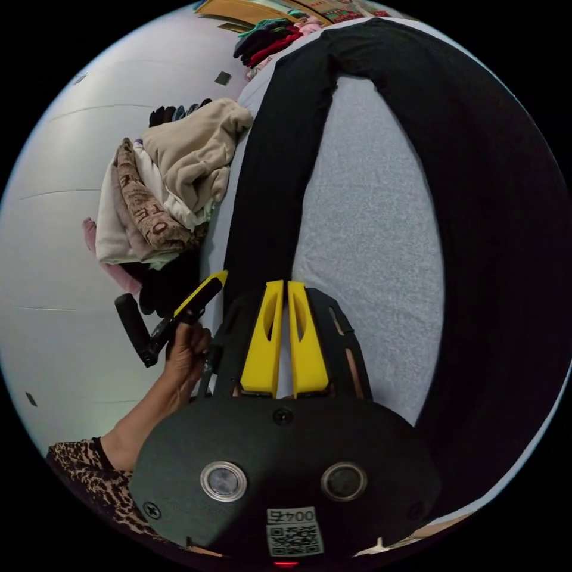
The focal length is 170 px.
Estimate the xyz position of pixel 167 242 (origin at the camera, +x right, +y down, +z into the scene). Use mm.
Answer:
(-343, -144, 400)

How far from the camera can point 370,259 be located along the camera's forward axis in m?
0.168

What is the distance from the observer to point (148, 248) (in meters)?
0.370

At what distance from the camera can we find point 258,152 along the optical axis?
0.981 ft

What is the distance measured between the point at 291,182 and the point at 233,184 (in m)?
0.248

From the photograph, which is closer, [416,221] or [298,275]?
[416,221]

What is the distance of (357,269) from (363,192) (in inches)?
3.70

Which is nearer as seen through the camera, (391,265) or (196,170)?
(391,265)

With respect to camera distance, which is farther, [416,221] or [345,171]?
[345,171]

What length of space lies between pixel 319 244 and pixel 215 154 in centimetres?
45.6

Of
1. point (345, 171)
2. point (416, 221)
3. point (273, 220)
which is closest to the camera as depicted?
point (416, 221)

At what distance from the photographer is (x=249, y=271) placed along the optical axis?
322 millimetres

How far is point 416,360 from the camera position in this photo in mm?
132

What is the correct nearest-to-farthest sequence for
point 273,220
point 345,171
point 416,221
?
point 416,221 → point 345,171 → point 273,220

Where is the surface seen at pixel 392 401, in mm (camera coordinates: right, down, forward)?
(123, 126, 146)

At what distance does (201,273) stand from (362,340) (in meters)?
0.609

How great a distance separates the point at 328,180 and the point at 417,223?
13.8 centimetres

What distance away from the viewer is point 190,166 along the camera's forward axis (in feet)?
1.126

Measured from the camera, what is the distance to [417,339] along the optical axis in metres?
0.131

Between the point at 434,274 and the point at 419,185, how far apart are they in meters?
0.092

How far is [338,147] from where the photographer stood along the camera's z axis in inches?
7.25

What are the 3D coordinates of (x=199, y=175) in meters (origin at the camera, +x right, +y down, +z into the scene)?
(-0.242, -0.325, 0.364)

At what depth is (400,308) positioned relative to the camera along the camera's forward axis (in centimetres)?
14.6
